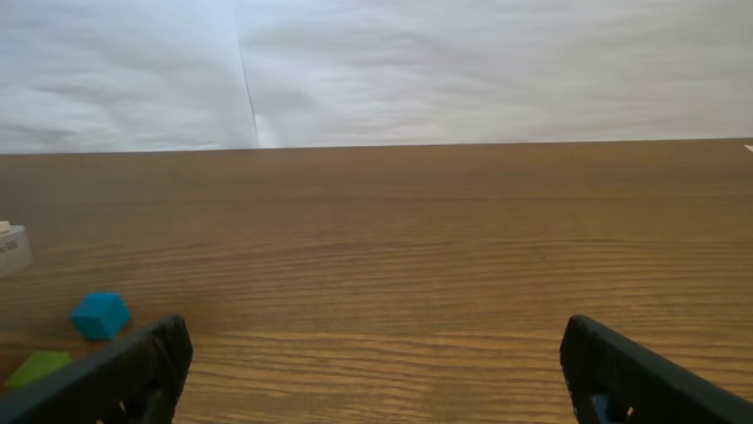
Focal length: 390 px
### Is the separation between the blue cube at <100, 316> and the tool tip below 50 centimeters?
Yes

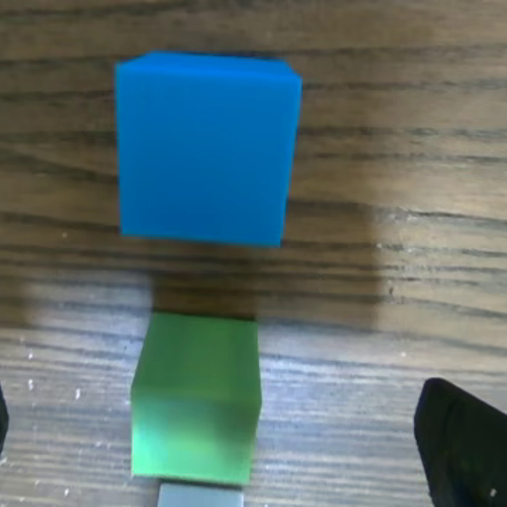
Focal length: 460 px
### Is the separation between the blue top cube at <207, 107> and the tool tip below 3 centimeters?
No

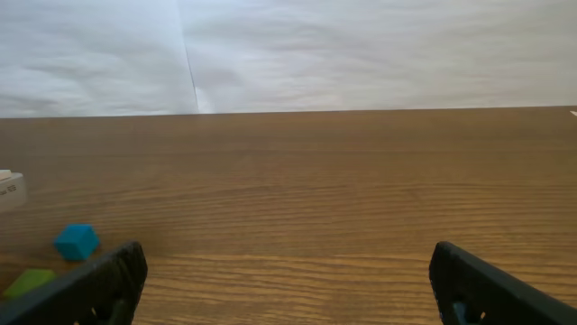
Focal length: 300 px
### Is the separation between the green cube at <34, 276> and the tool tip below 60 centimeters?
Yes

